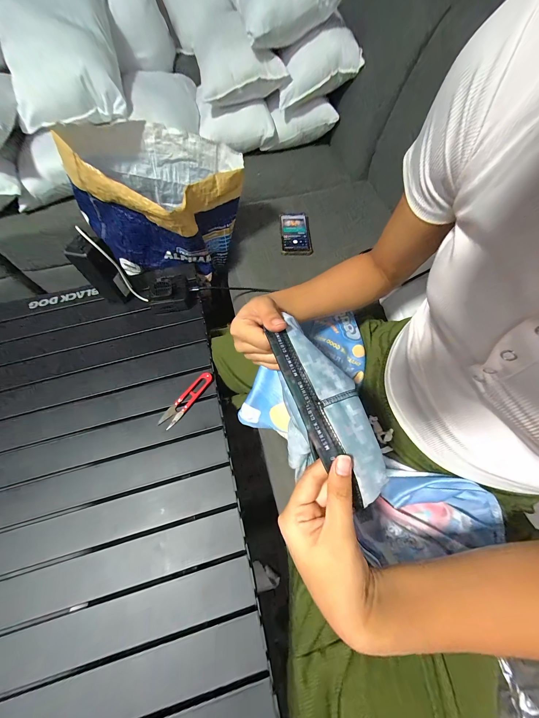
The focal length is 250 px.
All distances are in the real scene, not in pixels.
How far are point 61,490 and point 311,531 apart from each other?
1.357 feet

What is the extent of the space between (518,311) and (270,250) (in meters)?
0.577

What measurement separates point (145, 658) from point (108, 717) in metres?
0.056

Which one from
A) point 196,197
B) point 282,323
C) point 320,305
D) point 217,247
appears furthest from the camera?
point 217,247

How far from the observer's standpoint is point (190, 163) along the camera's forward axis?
1.968 ft

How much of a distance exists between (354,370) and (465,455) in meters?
0.172

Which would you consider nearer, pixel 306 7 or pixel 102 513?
pixel 102 513

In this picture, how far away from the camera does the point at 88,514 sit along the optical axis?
375 millimetres

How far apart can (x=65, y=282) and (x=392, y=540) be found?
4.108 feet

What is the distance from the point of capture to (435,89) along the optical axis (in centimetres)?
65.2

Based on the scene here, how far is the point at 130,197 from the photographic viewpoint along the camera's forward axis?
0.444 m

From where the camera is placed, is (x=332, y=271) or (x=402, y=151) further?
(x=402, y=151)

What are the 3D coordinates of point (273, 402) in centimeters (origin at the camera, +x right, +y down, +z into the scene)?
(0.7, 7.6, 44.0)

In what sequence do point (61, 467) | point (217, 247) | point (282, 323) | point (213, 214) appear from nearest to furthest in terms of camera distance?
point (282, 323)
point (61, 467)
point (213, 214)
point (217, 247)

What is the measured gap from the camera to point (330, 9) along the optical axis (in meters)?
0.683

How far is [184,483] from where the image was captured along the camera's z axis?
392 mm

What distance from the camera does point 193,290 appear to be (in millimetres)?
558

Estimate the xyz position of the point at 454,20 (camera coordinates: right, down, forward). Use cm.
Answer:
(40.7, -74.6, 55.9)

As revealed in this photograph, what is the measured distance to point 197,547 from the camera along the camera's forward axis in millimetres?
353

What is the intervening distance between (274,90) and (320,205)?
0.402 m

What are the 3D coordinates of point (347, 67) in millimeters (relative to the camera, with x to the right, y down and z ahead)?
(239, -888, 775)

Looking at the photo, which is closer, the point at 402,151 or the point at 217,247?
the point at 217,247

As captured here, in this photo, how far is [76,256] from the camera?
46.1cm
